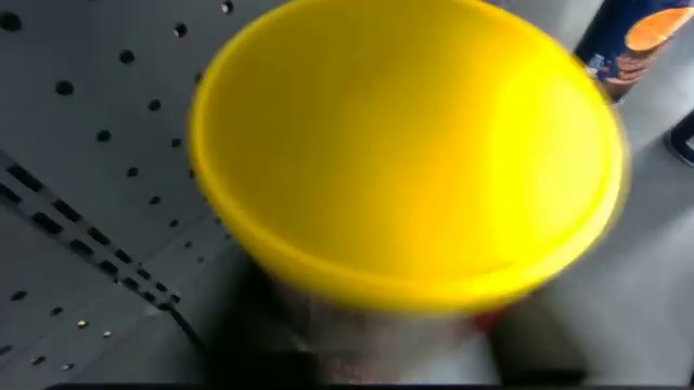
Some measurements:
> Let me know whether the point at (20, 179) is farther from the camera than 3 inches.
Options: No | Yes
Yes
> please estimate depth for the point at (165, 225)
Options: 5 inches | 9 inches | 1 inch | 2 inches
9 inches
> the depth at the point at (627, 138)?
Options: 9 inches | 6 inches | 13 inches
13 inches
